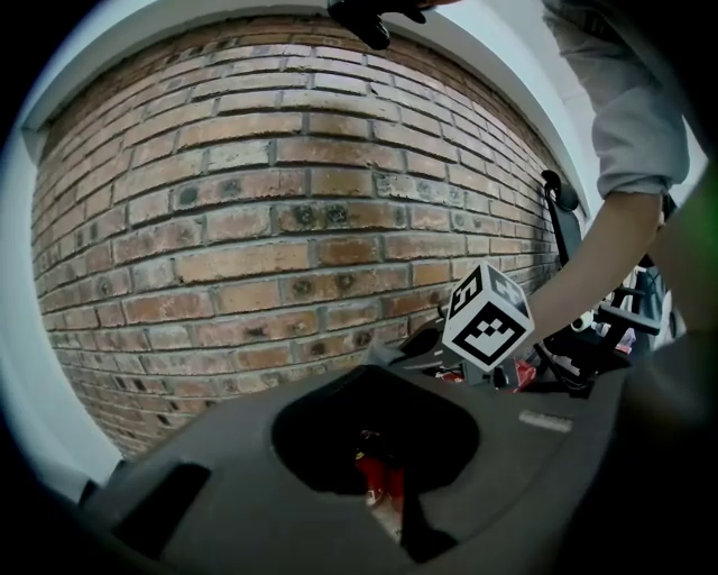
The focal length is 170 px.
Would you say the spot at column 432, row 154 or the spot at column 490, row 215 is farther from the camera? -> The spot at column 490, row 215.
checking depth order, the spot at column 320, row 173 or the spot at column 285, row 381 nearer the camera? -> The spot at column 320, row 173.
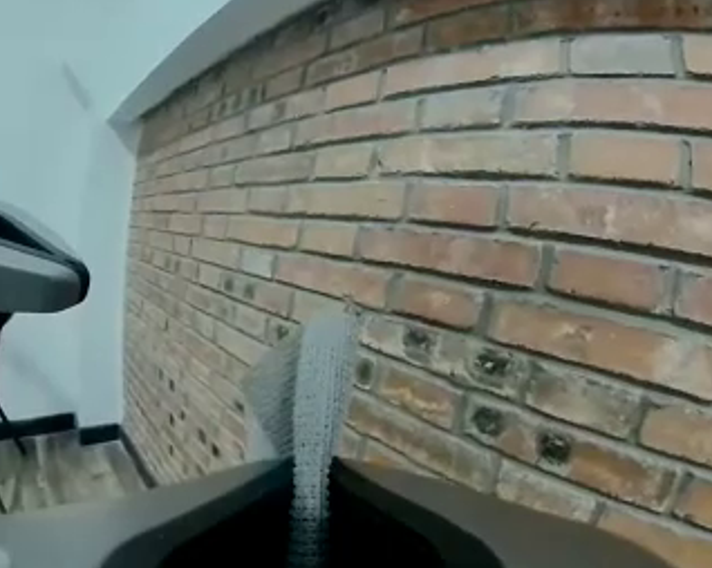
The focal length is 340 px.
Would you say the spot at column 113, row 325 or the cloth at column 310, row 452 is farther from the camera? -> The spot at column 113, row 325.
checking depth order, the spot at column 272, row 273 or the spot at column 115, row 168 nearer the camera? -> The spot at column 272, row 273.
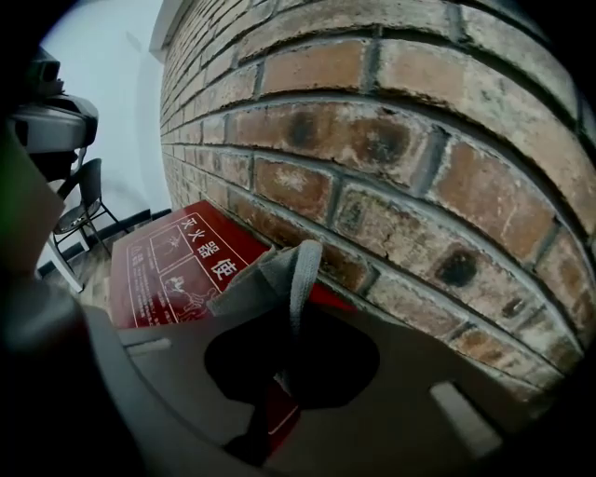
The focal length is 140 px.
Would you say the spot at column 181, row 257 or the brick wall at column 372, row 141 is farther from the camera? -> The spot at column 181, row 257.
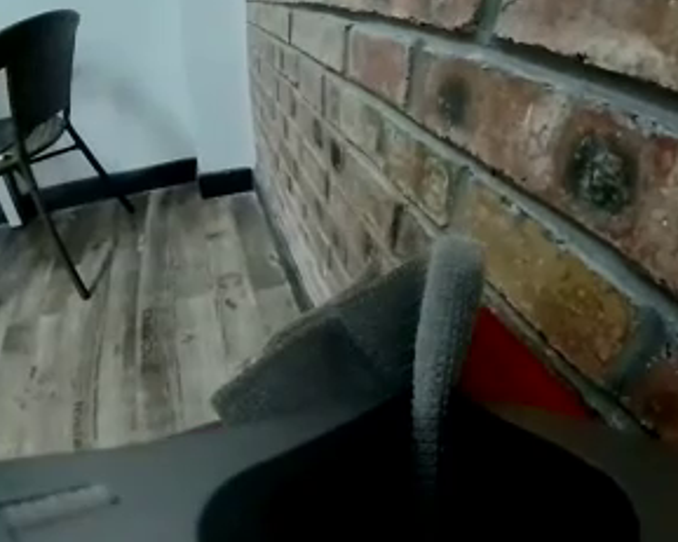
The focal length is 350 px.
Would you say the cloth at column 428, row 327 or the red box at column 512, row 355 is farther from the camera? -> The red box.
